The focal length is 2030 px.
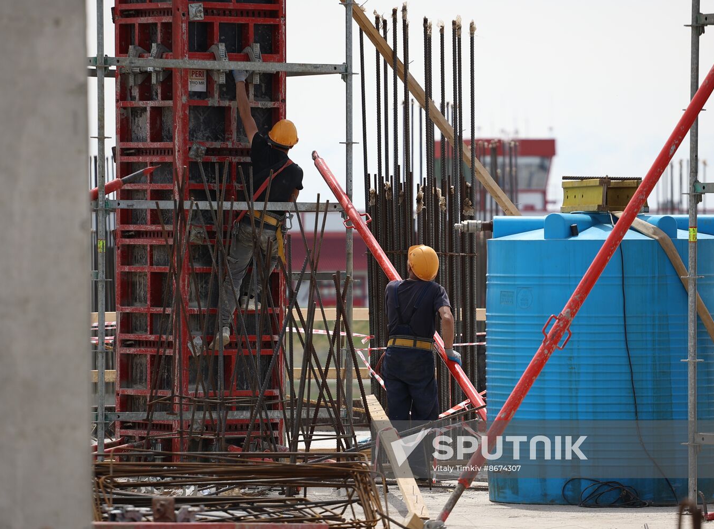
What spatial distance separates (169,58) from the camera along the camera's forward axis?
1908cm

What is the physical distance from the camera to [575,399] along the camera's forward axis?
1698 cm

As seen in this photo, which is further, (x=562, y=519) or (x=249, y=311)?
(x=249, y=311)

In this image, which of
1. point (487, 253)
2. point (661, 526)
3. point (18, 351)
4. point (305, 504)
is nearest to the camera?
point (18, 351)

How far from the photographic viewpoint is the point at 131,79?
19.5 metres

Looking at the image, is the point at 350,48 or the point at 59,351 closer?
the point at 59,351

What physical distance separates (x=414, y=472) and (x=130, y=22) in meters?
5.07

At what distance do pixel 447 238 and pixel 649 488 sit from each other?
287 inches

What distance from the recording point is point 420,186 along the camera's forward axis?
2489 cm

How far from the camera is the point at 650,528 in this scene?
14696mm

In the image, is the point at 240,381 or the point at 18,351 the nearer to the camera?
the point at 18,351

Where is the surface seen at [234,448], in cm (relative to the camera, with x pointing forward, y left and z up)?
(1880, 113, -170)

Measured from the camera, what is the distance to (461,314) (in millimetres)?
24594

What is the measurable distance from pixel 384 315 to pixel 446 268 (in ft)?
3.32

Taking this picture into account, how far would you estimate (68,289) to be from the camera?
244 inches

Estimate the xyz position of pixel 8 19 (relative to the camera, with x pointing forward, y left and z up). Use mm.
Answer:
(5961, 1022, 717)

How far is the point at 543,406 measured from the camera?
17141mm

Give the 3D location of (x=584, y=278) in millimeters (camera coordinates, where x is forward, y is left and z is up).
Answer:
(14719, -1651, -104)

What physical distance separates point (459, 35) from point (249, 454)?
1207 centimetres

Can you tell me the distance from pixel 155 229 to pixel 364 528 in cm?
910

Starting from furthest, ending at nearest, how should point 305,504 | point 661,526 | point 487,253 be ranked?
1. point 487,253
2. point 661,526
3. point 305,504

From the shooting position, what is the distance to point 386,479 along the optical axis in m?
19.0

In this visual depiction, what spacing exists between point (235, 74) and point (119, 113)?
4.19ft
